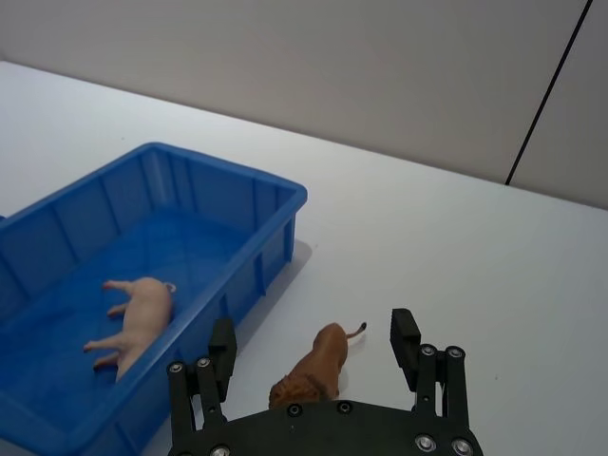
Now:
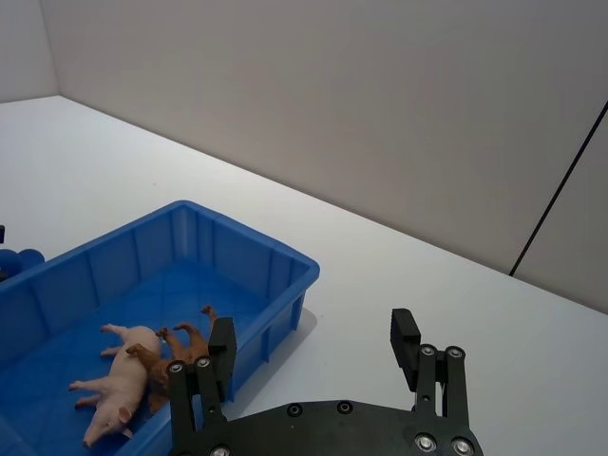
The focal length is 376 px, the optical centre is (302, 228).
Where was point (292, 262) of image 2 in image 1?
[276, 189]
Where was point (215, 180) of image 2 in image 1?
[187, 127]
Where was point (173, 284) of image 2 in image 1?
[155, 233]
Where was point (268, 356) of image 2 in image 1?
[265, 290]
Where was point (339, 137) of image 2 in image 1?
[313, 61]
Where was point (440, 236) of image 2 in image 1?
[430, 154]
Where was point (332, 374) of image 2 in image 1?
[332, 299]
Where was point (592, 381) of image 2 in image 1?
[596, 273]
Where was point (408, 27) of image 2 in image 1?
out of view
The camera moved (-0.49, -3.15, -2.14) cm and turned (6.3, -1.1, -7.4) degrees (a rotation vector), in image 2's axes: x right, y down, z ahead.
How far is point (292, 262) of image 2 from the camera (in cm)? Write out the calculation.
Match in image 1: (276, 189)
Lens distortion: small
Corrected for the turn = (276, 189) rotated by (-6.3, 1.1, 7.4) degrees = (286, 228)
Disparity in y = 228 - 262 = -34 px
Pixels from centre = 228 - 228 = 0 px
Depth = (focal length × move down - pixels from centre × move ahead) / disparity = (376 × (-3.15) - 0 × (-2.14)) / (-34) = (-1184.4 - 0) / (-34) = -1184.4 / (-34) = 34.8 cm
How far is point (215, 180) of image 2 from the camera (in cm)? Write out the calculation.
Match in image 1: (187, 127)
Lens distortion: small
Corrected for the turn = (187, 127) rotated by (-6.3, 1.1, 7.4) degrees = (208, 158)
Disparity in y = 158 - 180 = -22 px
Pixels from centre = 158 - 228 = -70 px
Depth = (focal length × move down - pixels from centre × move ahead) / disparity = (376 × (-3.15) - (-70) × (-2.14)) / (-22) = (-1184.4 - 149.8) / (-22) = -1334.2 / (-22) = 60.6 cm
